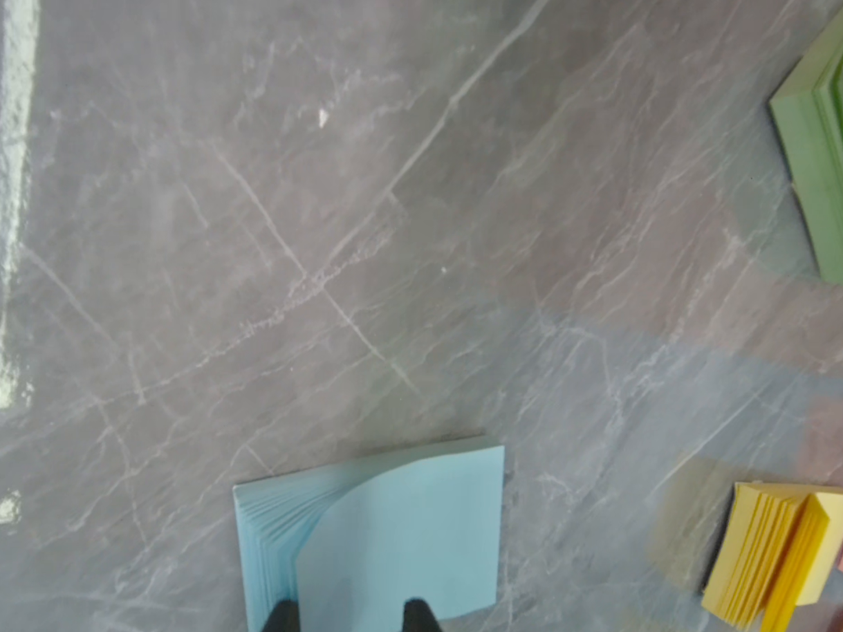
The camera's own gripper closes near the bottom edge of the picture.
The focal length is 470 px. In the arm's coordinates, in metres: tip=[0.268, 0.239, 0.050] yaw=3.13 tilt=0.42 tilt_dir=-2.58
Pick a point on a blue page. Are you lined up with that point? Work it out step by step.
Blue page: pixel (433, 554)
Where the gripper would land: (307, 520)
Error right in the image ≈ 0.034 m
Error up in the image ≈ -0.011 m
Image right, in the arm's axes = (cos(yaw), sin(yaw)) = (cos(3.13), sin(3.13)) = (-1.000, 0.012)
Image up, in the arm's axes = (-sin(yaw), cos(yaw)) = (-0.012, -1.000)
Move = error right * image right + error up * image up = 0.034 * (-1.000, 0.012) + (-0.011) * (-0.012, -1.000) = (-0.034, 0.011) m
New position = tip + move = (0.268, 0.239) + (-0.034, 0.011) = (0.234, 0.250) m
Length of the move = sqrt((-0.034)^2 + 0.011^2) = 0.036 m
Lined up (within 0.02 m)? 0.036 >= 0.02, so no
